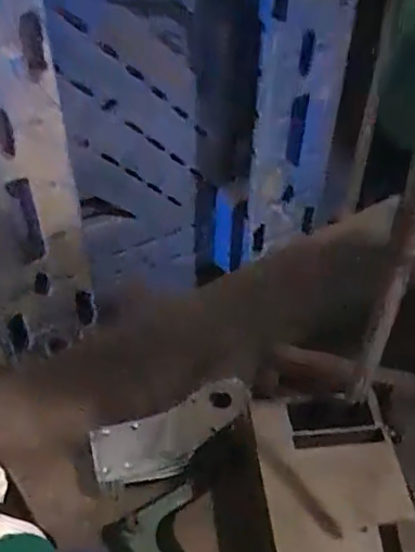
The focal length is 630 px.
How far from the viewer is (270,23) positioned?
2.899 ft

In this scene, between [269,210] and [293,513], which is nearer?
[293,513]

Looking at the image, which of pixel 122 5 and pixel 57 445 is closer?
pixel 57 445

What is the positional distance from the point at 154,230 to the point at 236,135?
209 mm

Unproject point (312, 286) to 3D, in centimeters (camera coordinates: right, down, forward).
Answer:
(15.1, 2.1, 90.0)

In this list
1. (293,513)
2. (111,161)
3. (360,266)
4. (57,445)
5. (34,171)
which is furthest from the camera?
(111,161)

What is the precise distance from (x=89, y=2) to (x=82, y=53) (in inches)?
2.36

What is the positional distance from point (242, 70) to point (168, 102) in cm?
11.4

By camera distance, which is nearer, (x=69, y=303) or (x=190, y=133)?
(x=69, y=303)

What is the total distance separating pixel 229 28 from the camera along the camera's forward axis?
93.6 cm

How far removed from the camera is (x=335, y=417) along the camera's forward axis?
1.750ft

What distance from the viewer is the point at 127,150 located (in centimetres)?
98.7

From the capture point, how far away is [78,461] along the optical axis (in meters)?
0.655

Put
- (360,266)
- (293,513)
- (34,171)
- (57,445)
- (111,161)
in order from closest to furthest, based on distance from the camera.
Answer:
(293,513)
(57,445)
(34,171)
(360,266)
(111,161)

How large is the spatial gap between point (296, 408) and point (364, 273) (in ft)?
1.204

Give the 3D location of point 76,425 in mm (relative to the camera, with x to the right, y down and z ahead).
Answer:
(-151, 176, 705)

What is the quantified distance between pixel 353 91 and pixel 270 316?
0.339m

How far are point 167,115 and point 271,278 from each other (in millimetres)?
285

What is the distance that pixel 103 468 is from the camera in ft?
1.966

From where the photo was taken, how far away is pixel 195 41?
0.953 meters

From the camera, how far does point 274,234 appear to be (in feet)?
3.638

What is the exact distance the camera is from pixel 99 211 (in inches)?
40.29

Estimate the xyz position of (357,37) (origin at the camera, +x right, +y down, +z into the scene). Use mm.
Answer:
(199, -304, 889)
